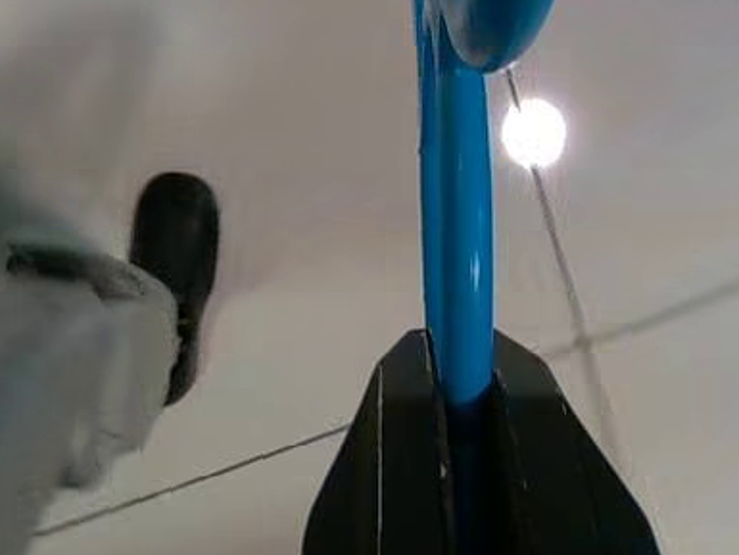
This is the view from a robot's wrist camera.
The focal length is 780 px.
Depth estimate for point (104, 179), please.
63.1 cm
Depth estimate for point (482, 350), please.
8.4 cm
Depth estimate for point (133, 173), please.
63.0 cm
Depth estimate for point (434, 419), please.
8.1 cm
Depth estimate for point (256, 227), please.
64.5 cm
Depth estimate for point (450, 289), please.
8.2 cm
